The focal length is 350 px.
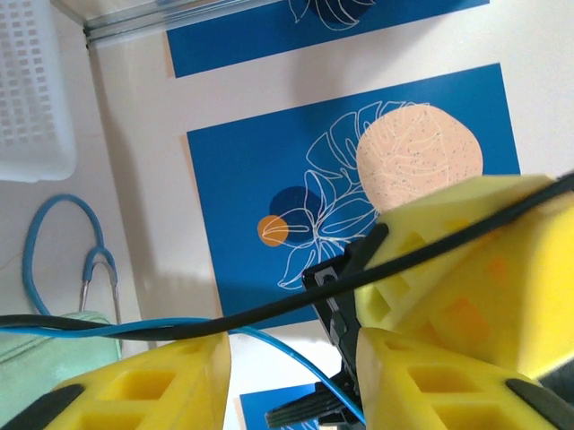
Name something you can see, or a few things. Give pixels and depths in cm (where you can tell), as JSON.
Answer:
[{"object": "blue cable", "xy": [292, 352]}, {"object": "stethoscope", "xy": [99, 260], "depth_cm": 55.0}]

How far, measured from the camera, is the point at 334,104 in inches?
26.84

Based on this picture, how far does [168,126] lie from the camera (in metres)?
0.707

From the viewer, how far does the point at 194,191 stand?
0.706 meters

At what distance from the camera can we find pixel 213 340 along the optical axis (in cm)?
8.2

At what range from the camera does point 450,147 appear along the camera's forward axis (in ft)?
2.189

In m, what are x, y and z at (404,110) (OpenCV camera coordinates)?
(0.224, -0.199, 0.672)

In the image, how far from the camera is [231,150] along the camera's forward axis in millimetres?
699

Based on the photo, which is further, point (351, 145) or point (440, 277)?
point (351, 145)

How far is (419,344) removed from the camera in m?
0.079

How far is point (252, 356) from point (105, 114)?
57.5cm

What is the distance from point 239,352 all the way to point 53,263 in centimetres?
38.7

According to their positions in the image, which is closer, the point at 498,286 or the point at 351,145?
the point at 498,286

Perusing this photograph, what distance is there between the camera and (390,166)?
67.6cm

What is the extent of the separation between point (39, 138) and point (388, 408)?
0.431 metres

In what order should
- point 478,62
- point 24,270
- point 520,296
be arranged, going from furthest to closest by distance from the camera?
point 478,62
point 24,270
point 520,296

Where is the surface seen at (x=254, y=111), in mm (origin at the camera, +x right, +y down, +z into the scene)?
(-66, -203, 694)

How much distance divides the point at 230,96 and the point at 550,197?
0.691 metres
